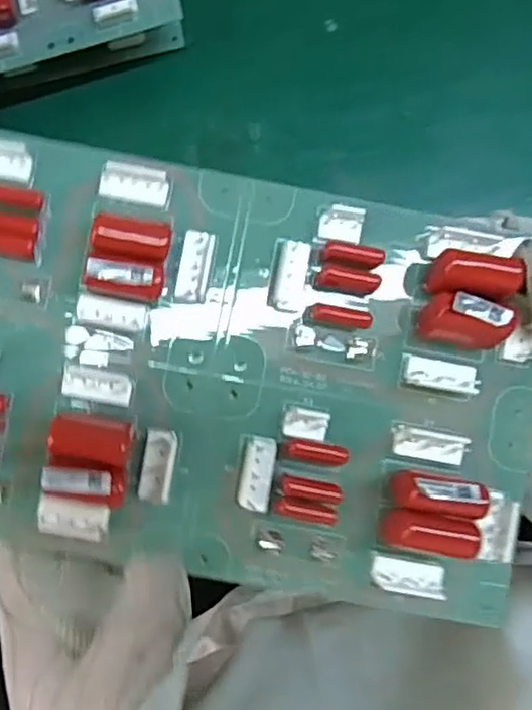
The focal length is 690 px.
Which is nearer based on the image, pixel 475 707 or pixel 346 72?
pixel 475 707

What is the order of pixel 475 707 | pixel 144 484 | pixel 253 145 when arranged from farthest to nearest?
pixel 253 145 → pixel 475 707 → pixel 144 484

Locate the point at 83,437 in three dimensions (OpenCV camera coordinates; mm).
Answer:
(-51, 23, 183)

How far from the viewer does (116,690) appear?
0.187 m

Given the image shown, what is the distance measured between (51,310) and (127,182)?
4.3 cm

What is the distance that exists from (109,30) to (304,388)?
0.217m

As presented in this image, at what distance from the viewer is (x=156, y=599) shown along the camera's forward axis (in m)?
0.191

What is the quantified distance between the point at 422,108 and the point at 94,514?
28.0 cm

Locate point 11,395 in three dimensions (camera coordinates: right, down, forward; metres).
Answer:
(-0.074, 0.012, 0.192)

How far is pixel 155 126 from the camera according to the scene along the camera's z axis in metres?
0.367

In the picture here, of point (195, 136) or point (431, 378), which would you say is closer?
point (431, 378)

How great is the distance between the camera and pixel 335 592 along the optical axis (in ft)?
0.680

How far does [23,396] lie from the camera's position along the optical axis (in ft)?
0.633

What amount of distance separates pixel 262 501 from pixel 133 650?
0.182ft

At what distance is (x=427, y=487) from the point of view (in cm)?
19.5

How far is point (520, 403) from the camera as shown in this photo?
221 millimetres

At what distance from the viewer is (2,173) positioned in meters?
0.191

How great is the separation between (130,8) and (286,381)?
213 mm

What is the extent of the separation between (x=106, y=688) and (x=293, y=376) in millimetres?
104

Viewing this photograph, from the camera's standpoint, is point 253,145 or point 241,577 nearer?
point 241,577

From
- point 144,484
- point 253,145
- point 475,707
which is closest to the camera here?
point 144,484

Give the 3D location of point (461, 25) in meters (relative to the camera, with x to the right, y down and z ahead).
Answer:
(0.095, -0.168, 0.380)

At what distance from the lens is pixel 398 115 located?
1.226ft
